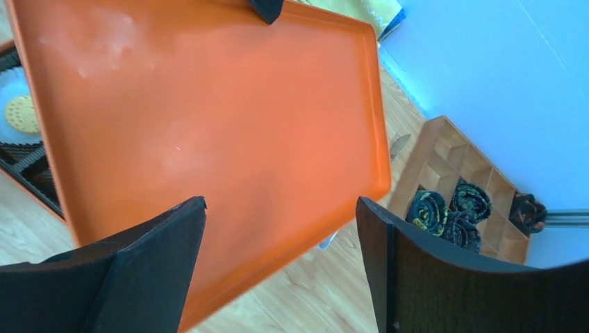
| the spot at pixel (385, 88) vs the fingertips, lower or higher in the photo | higher |
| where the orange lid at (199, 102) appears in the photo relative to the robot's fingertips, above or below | above |
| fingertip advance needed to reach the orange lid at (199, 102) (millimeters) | 82 |
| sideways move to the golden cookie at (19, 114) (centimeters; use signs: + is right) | -30.6 |
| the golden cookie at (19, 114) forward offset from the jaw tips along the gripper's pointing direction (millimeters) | 179 |
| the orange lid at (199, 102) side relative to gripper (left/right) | left |
